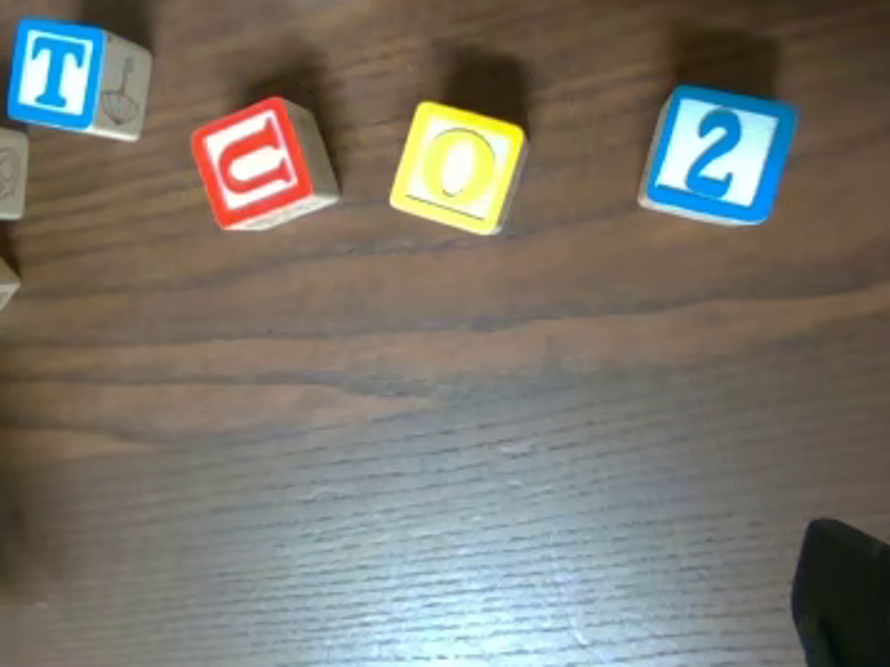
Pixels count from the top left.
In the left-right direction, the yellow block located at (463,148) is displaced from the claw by 2.7 cm right.
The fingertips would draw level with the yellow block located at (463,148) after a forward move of 14.4 cm.
